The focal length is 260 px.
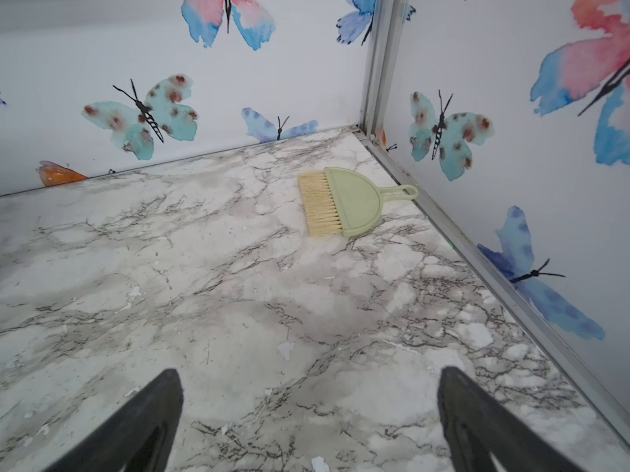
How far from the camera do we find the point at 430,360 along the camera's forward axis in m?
0.235

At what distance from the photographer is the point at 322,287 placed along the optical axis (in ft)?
0.904

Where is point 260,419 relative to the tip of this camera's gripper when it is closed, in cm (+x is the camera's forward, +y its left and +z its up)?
(10.7, 3.9, -8.2)

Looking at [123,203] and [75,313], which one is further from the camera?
[123,203]

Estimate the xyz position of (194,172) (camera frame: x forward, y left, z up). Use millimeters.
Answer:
(387, 181, 89)

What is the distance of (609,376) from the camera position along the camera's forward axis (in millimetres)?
267

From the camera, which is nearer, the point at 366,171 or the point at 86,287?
the point at 86,287

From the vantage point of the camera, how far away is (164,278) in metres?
0.275

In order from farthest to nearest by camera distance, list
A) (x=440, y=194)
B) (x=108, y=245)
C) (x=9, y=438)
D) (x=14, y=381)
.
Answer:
(x=440, y=194) > (x=108, y=245) > (x=14, y=381) > (x=9, y=438)

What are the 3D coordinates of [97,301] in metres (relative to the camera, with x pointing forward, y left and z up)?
(0.254, 0.218, -0.061)

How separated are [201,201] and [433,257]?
0.298 m

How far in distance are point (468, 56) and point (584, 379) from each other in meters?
0.331

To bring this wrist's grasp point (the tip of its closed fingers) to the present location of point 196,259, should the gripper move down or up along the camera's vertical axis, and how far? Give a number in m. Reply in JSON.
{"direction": "up", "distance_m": 0.026}

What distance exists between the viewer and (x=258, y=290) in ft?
0.888

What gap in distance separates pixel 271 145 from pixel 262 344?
0.307m

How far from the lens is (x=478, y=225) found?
1.190 ft

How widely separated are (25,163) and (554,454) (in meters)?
0.566

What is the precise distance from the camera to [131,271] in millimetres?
278

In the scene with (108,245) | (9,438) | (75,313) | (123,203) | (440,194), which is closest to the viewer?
(9,438)

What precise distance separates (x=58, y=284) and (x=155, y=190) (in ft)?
0.493

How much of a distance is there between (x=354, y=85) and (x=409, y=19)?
0.372 ft

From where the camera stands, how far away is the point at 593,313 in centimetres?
26.8

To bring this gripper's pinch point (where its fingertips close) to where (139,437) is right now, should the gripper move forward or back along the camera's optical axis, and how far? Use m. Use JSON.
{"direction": "back", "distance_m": 0.022}

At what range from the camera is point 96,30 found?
0.298 metres

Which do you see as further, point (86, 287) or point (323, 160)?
point (323, 160)

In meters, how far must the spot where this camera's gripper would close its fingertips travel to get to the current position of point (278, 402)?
0.138

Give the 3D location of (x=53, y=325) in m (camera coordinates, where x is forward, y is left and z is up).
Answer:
(0.238, 0.247, -0.079)
